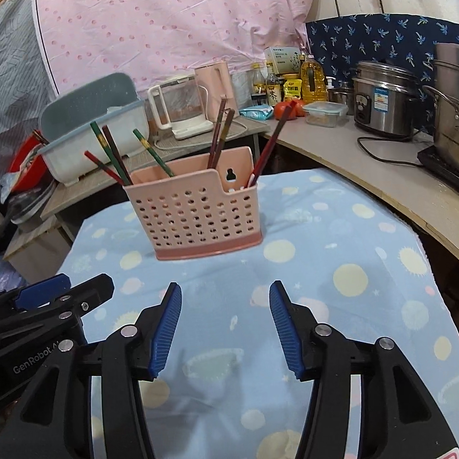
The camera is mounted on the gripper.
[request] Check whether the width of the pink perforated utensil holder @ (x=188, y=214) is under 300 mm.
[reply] yes
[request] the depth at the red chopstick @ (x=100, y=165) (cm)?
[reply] 25.2 cm
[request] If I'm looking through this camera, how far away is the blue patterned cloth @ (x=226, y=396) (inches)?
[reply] 7.6 in
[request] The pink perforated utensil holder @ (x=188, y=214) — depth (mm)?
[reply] 313 mm
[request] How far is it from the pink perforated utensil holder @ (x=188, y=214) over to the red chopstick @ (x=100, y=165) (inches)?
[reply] 5.6 in
